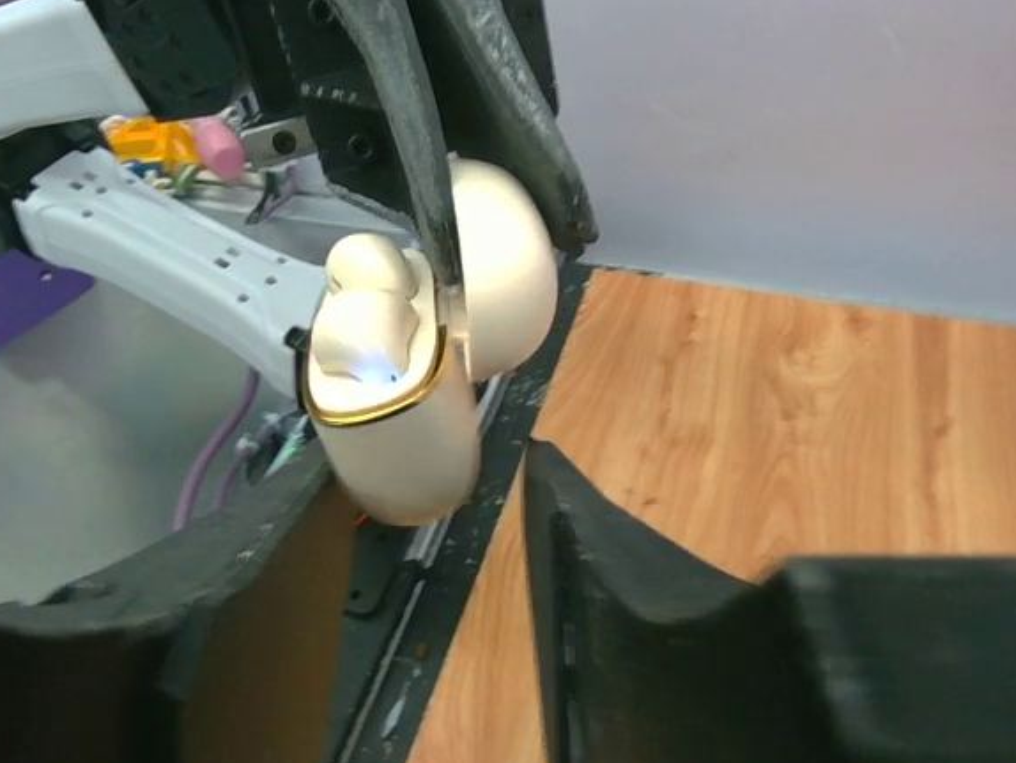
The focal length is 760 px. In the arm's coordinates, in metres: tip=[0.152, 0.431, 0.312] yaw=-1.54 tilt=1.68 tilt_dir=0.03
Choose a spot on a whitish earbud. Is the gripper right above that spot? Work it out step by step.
Whitish earbud: pixel (369, 317)
Going straight down, the gripper lands at: (438, 450)
Gap right in the image ≈ -0.004 m
Gap up in the image ≈ -0.014 m, ignoring height (the point only appears above the landing spot because of the viewpoint)
Image right, in the arm's axes = (cos(yaw), sin(yaw)) = (cos(-1.54), sin(-1.54)) = (0.031, -1.000)
Image up, in the arm's axes = (-sin(yaw), cos(yaw)) = (1.000, 0.031)
Move = gap right × image right + gap up × image up = -0.004 × (0.031, -1.000) + (-0.014) × (1.000, 0.031) = (-0.014, 0.004) m
New position = tip + move = (0.152, 0.431) + (-0.014, 0.004) = (0.138, 0.435) m
Distance to move = √((-0.014)² + 0.004²) = 0.015 m
Lined up (within 0.02 m)? 0.015 < 0.02, so yes
